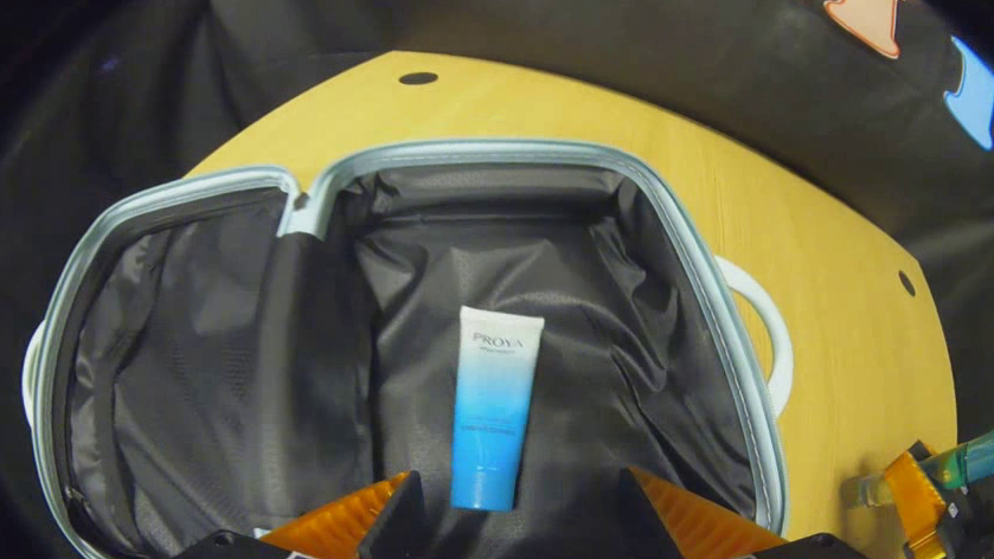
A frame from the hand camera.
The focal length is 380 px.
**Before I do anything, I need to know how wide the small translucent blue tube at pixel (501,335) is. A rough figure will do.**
4 cm, roughly.

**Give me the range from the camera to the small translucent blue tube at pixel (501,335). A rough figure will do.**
It's 21 cm away.

